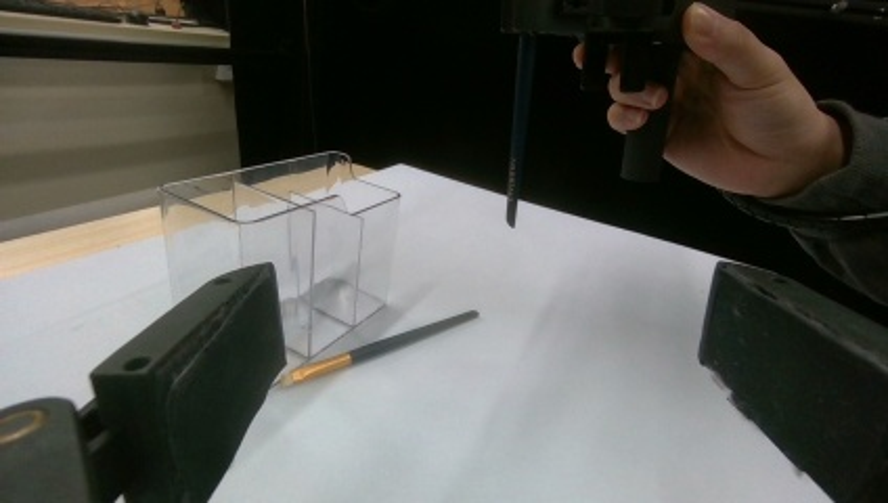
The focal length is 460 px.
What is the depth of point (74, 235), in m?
0.40
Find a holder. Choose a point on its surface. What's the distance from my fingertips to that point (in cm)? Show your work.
Where the fingertips would meet: pixel (483, 281), depth ~ 11.4 cm
Holder: pixel (283, 242), depth ~ 21.2 cm
Ahead = object depth - fingertip depth = 21.2 - 11.4 = 9.8 cm
Right of the fingertips ~ -8.5 cm
Down from the fingertips ~ -1.2 cm
Distance = sqrt(ahead**2 + right**2 + down**2) = sqrt(9.8**2 + (-8.5)**2 + (-1.2)**2) = 13.0 cm
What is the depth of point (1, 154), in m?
1.16
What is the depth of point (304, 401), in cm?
24.2
